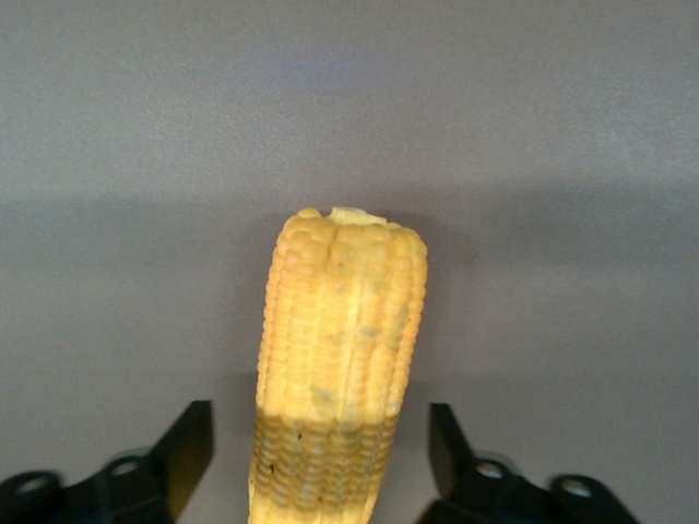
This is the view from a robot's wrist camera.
What depth would a depth sensor at the camera report for the corn near <340, 349>, in millimeters? Reply in plain English.
Judging by eye, the corn near <340, 349> is 123mm from the camera.
Tell me which of point <513, 433> and point <170, 504> sits nearer to the lens. Reply in plain English.
Point <513, 433> and point <170, 504> differ in depth, and the closer of them is point <170, 504>.
Which is the more distant of point <298, 317> and point <150, 295>? Reply in plain English.
Comparing point <150, 295> and point <298, 317>, the more distant object is point <150, 295>.
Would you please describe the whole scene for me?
A yellow ear of corn with its husk removed rests on a plain grey surface, running down to the bottom edge of the photo. Two black gripper fingers are visible in the lower corners, one on either side of it. A band of shadow falls across the lower part of the corn.
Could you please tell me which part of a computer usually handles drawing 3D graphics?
The graphics processor (GPU).
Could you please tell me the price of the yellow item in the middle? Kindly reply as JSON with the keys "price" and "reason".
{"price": null, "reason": "The photo doesn't show what it cost, so I can't tell."}
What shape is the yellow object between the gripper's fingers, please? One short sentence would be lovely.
It is roughly cylindrical, with a blunt, rounded top end.
